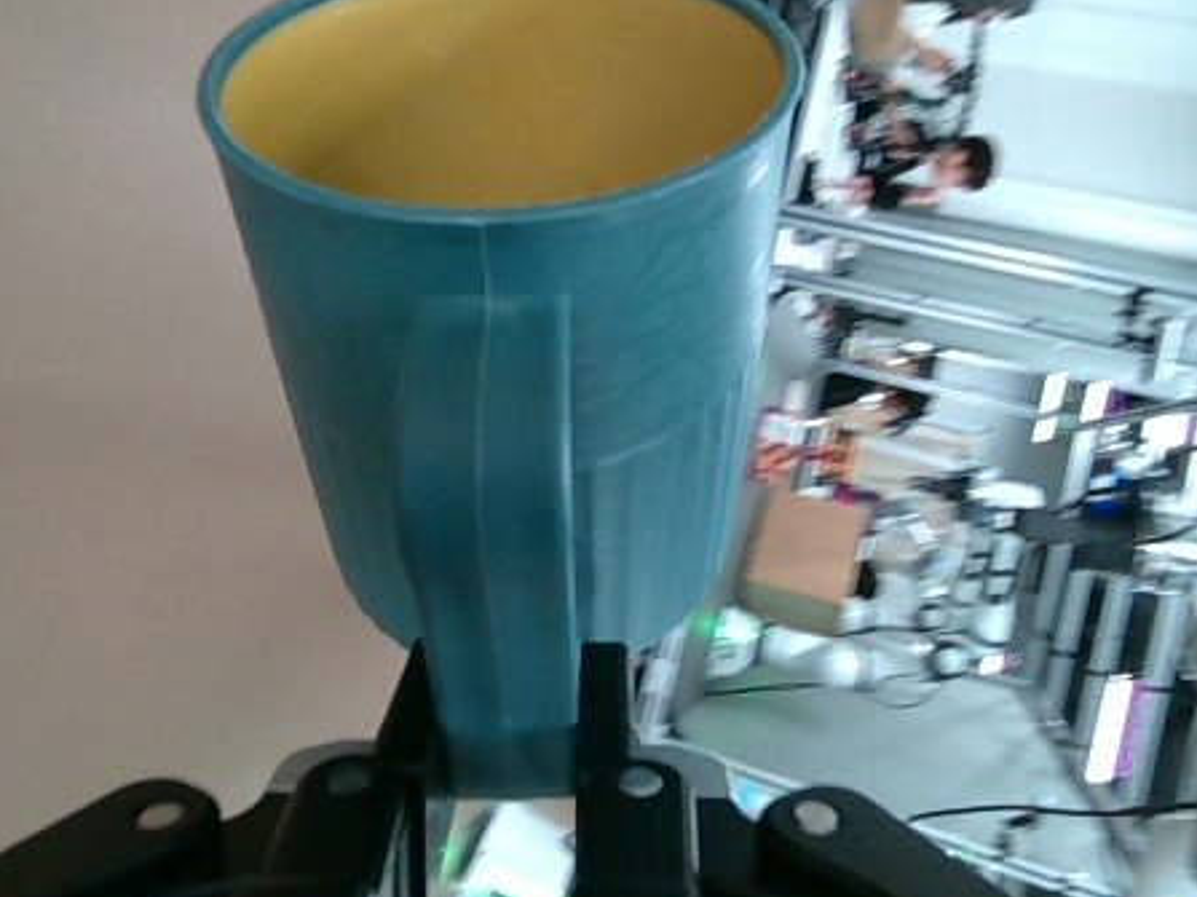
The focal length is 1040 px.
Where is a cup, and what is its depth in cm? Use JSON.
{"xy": [502, 161], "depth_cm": 17.5}
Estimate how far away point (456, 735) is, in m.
0.126
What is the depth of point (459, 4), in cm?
16.4
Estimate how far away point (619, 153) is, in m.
0.170
